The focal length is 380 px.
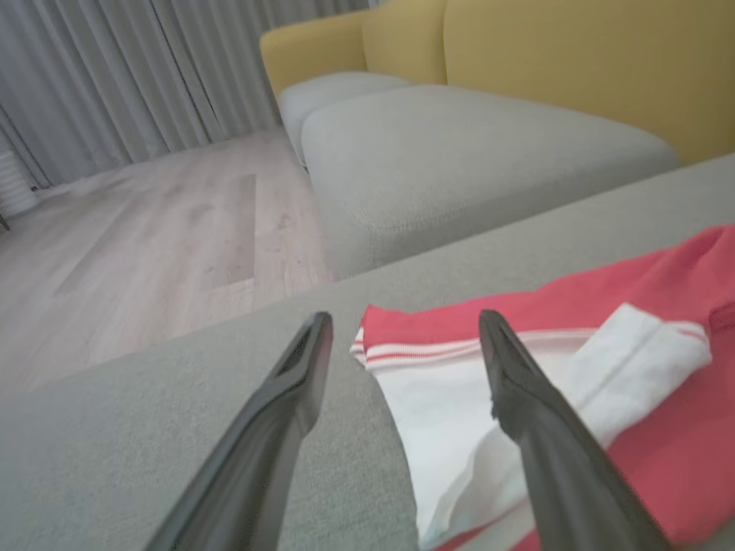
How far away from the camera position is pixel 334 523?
0.514ft

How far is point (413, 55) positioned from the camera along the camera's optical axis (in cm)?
161.7

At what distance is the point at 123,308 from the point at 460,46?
1.359 metres

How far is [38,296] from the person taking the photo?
1369 mm

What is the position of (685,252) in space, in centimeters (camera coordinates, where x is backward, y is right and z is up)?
(-21.2, 19.7, 1.5)

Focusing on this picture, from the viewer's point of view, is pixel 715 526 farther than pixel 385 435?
No

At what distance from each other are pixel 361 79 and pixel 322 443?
1.911m

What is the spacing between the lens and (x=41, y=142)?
9.554 ft

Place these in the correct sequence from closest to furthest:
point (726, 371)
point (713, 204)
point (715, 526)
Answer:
point (715, 526) < point (726, 371) < point (713, 204)

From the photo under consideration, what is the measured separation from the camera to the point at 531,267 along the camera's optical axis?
0.280 meters

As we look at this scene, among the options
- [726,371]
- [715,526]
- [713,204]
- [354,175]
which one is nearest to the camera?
[715,526]

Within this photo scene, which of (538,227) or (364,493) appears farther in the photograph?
(538,227)

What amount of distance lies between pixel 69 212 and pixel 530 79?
2476mm

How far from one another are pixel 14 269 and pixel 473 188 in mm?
1985

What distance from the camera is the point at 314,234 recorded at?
1331 mm

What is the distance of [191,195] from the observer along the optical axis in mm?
2022

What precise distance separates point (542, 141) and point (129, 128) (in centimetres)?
331.3

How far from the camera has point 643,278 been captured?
21.1 centimetres

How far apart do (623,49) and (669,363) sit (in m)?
0.773

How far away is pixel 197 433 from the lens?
22.0 cm

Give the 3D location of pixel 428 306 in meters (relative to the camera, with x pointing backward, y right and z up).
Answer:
(-0.268, 0.044, -0.022)

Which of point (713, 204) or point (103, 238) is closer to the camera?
point (713, 204)

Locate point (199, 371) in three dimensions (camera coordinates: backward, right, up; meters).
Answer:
(-0.272, -0.118, -0.068)
